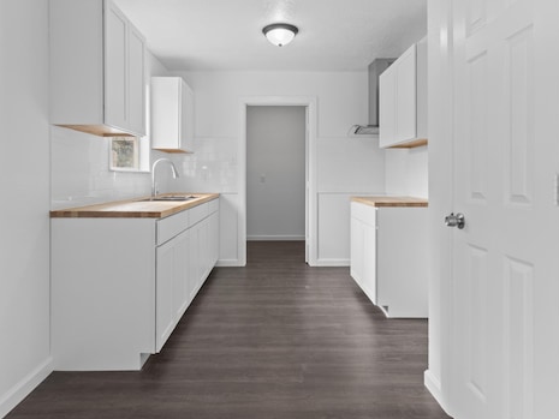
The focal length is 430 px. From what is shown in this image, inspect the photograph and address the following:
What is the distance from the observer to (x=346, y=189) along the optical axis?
5.45 metres

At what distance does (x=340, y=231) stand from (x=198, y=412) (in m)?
3.69

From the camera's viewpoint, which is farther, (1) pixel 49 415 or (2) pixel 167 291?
(2) pixel 167 291

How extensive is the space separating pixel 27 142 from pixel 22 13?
0.65 metres

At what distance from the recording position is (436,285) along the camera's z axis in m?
2.13

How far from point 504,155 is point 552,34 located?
420 mm

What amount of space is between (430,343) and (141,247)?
165cm

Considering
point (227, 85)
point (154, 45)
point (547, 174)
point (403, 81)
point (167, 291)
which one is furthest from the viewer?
point (227, 85)

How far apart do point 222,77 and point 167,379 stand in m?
3.92

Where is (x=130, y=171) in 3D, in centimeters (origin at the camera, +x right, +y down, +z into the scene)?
(-138, -36, 395)

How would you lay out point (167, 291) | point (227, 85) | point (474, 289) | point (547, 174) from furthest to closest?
point (227, 85) > point (167, 291) > point (474, 289) > point (547, 174)

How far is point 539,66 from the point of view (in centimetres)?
132

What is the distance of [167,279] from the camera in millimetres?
2731

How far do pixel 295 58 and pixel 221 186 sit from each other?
1.78m

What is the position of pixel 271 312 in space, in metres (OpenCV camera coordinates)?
(-0.07, 0.83, 3.49)

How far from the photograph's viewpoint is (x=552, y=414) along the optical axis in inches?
51.2

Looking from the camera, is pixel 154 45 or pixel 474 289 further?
pixel 154 45

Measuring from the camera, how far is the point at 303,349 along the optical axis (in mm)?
2730

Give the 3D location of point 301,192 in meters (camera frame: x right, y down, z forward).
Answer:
(0.40, -0.32, 8.05)

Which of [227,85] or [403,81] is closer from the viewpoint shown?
[403,81]

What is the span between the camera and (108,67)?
98.5 inches

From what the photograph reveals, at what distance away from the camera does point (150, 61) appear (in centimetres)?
451

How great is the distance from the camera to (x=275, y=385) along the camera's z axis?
7.41ft
